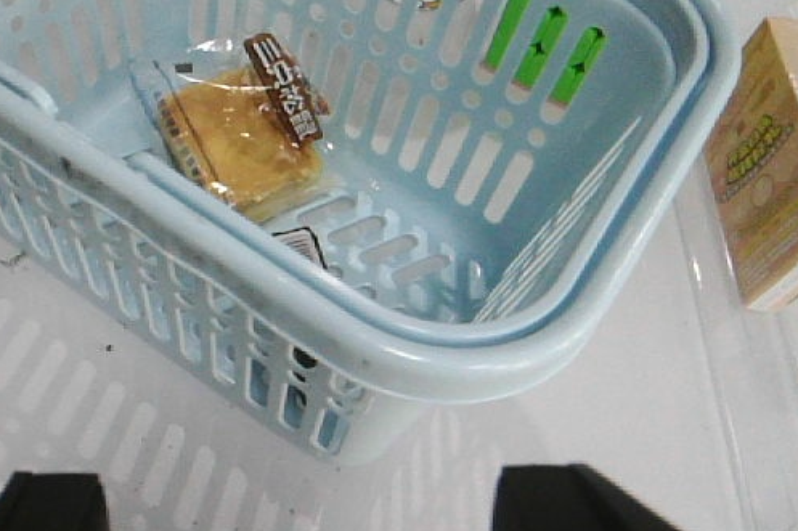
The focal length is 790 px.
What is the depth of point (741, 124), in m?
0.481
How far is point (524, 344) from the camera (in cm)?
22.1
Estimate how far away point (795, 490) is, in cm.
41.5
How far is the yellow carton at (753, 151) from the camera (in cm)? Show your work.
Actual size ≈ 16.6 cm
Edges: (753, 34), (753, 308)
Apparent size = 308 − 34 = 274 px
Distance from the camera = focal length × actual size / apparent size = 790 × 16.6 / 274 = 47.9 cm
